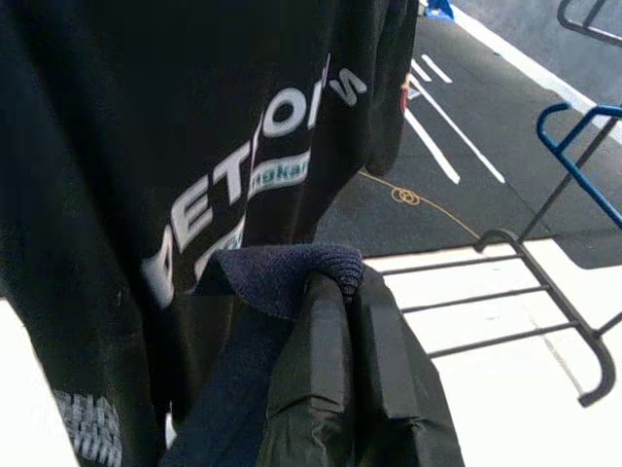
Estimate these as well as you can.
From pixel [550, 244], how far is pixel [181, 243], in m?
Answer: 1.335 m
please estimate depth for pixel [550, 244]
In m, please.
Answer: I'd say 1.284 m.
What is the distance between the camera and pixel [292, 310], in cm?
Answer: Its depth is about 10.5 cm.
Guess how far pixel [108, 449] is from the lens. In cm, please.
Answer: About 22.9 cm.
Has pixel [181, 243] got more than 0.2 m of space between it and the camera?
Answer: Yes.
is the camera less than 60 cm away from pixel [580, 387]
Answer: No.
